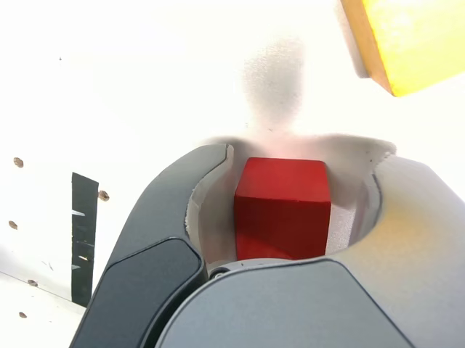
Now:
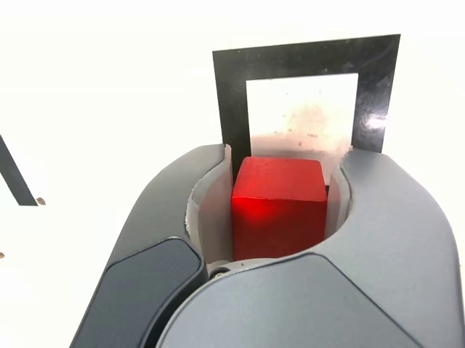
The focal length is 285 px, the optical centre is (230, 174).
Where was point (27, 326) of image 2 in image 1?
out of view
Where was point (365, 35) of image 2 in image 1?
out of view
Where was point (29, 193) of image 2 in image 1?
[88, 301]
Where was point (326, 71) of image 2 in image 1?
out of view
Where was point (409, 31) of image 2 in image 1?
out of view
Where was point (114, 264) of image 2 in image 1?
on the gripper
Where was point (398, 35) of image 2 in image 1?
out of view
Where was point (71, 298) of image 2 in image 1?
out of view
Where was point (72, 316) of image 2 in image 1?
out of view
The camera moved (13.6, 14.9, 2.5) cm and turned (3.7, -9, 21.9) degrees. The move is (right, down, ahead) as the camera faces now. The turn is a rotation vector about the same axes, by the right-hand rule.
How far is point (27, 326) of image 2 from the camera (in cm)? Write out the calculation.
In image 1: out of view, so can't triangulate
Estimated depth ≈ 34.8 cm
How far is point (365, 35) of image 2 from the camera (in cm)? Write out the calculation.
In image 1: out of view, so can't triangulate
Estimated depth ≈ 14.2 cm
